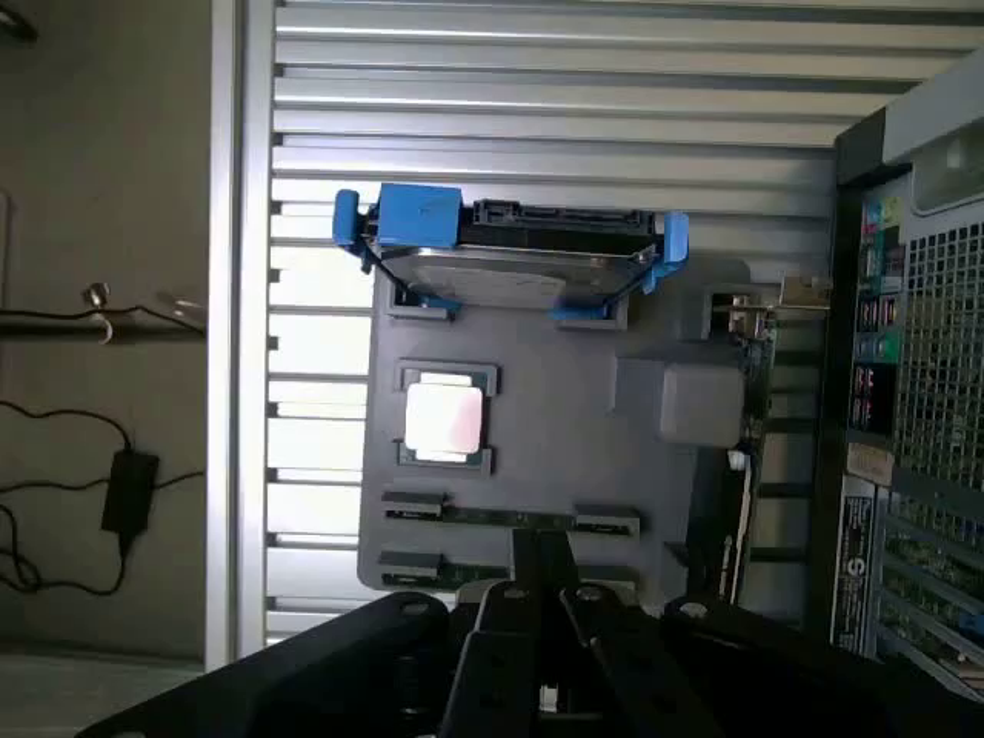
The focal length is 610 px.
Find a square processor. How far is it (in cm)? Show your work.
Position in the image: (442, 411)
Opposite edges: (406, 420), (482, 420)
Apparent size = 482 - 406 = 76 px
Actual size ≈ 4.2 cm
Distance from the camera = focal length · actual size / apparent size = 610 · 4.2 / 76 = 33.7 cm
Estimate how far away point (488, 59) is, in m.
0.352
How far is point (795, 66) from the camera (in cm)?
34.7
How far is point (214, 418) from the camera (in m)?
0.363
